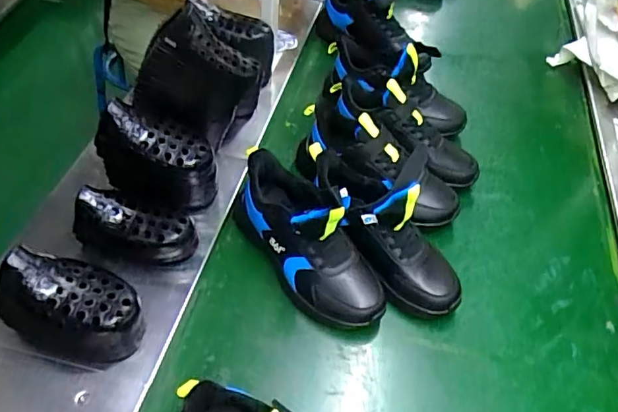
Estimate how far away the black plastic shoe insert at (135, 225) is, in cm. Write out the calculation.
Edge pixels: (74, 206), (195, 252)
Actual size across the line of sight ≈ 15.9 cm
Size in the image = √((195 - 74)² + (252 - 206)²) = 129 px
Focal length ≈ 520 px
Distance from the camera = focal length · actual size / size in the image = 520 · 15.9 / 129 = 64.1 cm
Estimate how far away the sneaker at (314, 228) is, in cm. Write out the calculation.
Edge pixels: (249, 151), (372, 324)
Actual size across the line of sight ≈ 26.9 cm
Size in the image = √((372 - 249)² + (324 - 151)²) = 212 px
Distance from the camera = focal length · actual size / size in the image = 520 · 26.9 / 212 = 66.0 cm
